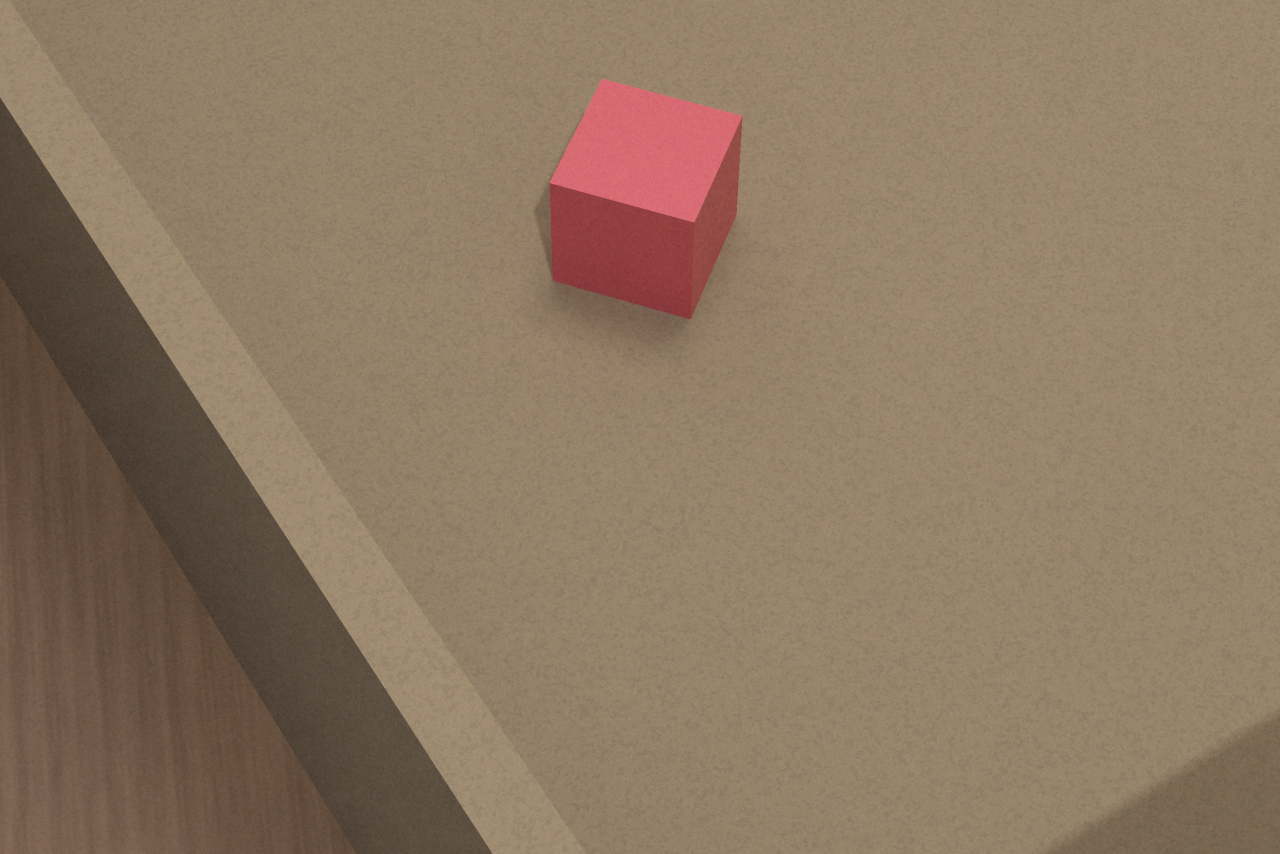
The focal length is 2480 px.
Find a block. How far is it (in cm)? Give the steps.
Position in the image: (645, 198)
Endpoints: (615, 297), (671, 97)
Size in the image = √((671 − 615)² + (297 − 97)²) = 208 px
Real size ≈ 3.3 cm
Depth = focal length × real size / size in the image = 2480 × 3.3 / 208 = 39.3 cm
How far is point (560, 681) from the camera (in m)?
0.361
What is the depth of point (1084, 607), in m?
0.370
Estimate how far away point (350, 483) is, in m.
0.382
